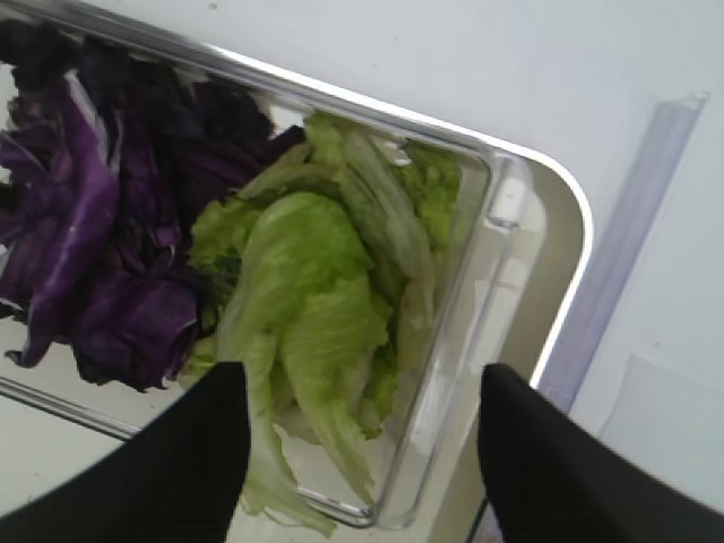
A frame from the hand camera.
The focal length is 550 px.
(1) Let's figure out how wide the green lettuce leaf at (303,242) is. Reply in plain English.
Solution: That'd be about 41 mm.
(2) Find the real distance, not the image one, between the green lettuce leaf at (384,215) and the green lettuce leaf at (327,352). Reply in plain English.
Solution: Looks like 53 mm.
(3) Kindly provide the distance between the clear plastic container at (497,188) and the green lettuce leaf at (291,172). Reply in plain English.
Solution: Estimated: 77 mm.
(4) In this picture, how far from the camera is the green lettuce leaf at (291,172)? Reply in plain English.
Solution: Around 207 mm.
